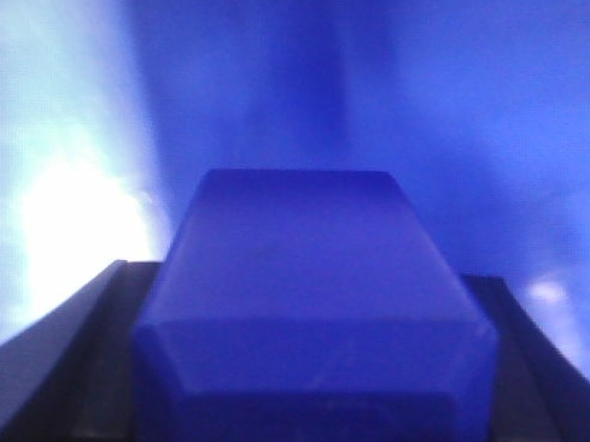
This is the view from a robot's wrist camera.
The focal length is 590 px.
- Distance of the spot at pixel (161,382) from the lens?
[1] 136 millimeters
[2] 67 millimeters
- [2] 67 millimeters
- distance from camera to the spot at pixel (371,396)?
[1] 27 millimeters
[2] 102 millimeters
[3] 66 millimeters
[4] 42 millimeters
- [3] 66 millimeters
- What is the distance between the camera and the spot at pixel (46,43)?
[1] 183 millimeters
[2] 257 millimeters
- [1] 183 millimeters
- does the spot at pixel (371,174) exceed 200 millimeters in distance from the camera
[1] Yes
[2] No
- [2] No
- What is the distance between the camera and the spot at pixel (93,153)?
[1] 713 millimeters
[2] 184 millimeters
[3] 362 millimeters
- [2] 184 millimeters
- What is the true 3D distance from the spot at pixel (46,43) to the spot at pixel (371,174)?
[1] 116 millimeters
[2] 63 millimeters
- [1] 116 millimeters
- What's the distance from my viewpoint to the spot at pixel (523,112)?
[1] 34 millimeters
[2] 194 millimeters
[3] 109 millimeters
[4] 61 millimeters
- [2] 194 millimeters
